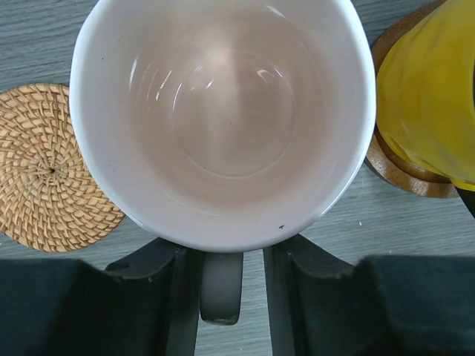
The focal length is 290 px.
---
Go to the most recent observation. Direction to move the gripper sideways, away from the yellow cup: left.
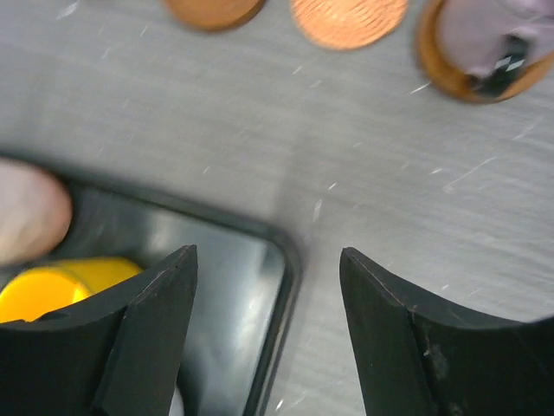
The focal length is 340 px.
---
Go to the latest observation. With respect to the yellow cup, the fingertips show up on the right side of the frame.
